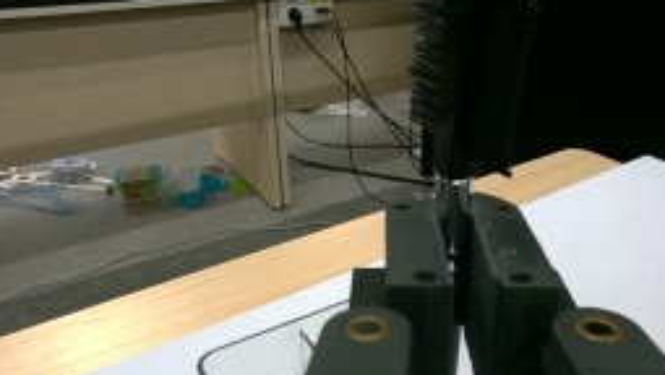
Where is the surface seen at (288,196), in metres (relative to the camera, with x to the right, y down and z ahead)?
(-0.143, 0.031, 1.948)

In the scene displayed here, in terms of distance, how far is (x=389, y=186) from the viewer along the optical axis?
204.1 centimetres

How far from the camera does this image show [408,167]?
7.038ft

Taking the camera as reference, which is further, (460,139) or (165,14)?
(165,14)

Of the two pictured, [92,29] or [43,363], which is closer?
[43,363]

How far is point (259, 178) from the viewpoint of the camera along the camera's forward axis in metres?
2.008

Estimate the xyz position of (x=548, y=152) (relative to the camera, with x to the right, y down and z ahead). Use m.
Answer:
(0.592, -0.097, 1.493)

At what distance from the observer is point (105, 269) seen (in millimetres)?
1675

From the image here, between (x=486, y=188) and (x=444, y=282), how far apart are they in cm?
53.5

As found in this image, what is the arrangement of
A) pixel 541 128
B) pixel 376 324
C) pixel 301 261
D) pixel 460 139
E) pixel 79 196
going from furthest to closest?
pixel 79 196 → pixel 541 128 → pixel 301 261 → pixel 460 139 → pixel 376 324

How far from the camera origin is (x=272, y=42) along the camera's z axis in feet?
5.571

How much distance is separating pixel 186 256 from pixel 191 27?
0.648 meters

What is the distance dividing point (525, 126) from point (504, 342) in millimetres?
1564

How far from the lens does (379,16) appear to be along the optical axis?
180.4cm

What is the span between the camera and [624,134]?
49.80 inches

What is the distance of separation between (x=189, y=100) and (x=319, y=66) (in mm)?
408

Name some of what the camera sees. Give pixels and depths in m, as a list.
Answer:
- black bristled brush [470,71]: 0.096 m

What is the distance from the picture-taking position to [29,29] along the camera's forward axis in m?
1.439
